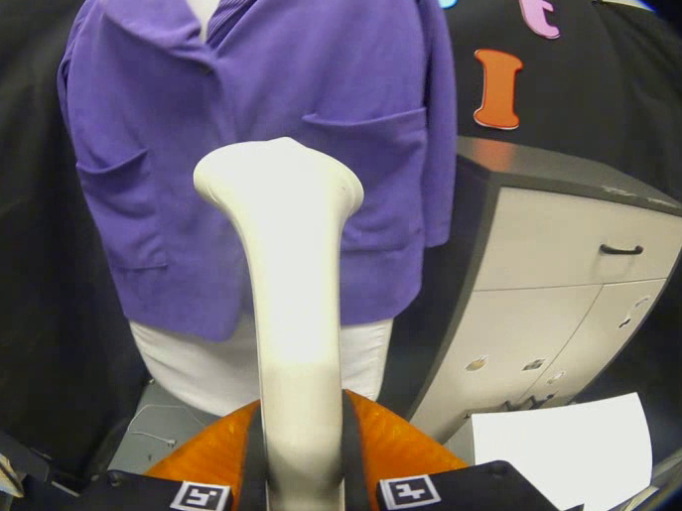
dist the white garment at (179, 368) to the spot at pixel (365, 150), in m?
0.440 m.

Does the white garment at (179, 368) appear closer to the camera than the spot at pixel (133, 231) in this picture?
No.

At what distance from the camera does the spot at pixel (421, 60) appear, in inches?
10.1 in.

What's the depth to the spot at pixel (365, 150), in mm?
277 mm.

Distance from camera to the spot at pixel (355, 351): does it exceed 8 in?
Yes.

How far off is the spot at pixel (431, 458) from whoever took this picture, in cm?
8.0 cm.

